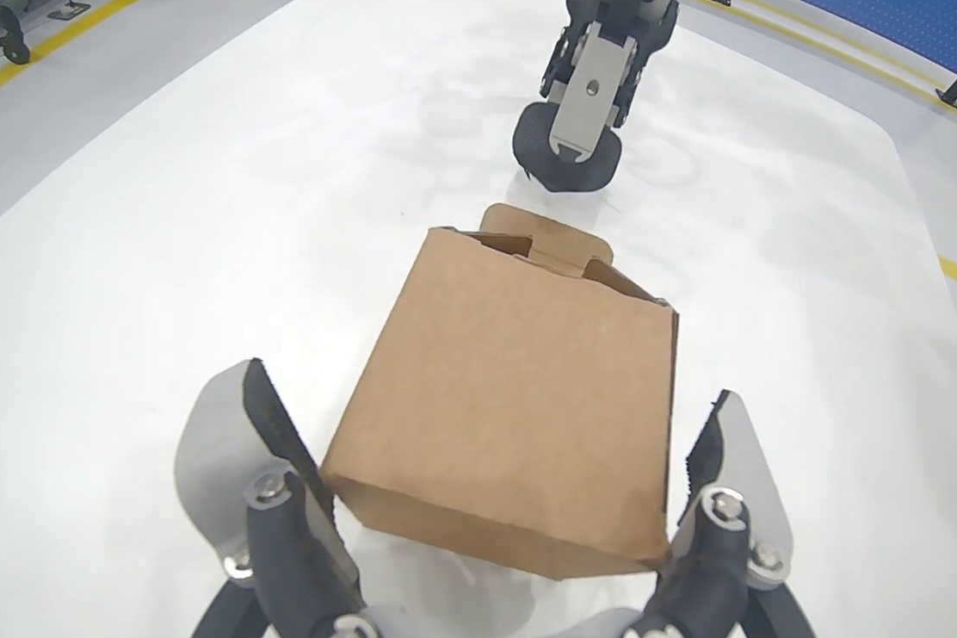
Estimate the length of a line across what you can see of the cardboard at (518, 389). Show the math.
Physical size ≈ 7.9 cm
Edges: (374, 348), (668, 432)
Size in pixels = √((668 − 374)² + (432 − 348)²) = 306 px
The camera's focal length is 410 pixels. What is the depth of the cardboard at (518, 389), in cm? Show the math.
Depth = focal length × physical size / size in pixels = 410 × 7.9 / 306 = 10.6 cm
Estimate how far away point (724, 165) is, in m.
0.325
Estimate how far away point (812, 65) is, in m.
1.960
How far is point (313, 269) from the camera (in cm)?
20.3
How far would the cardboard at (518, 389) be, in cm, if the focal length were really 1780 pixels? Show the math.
Depth = focal length × physical size / size in pixels = 1780 × 7.9 / 306 = 46.0 cm
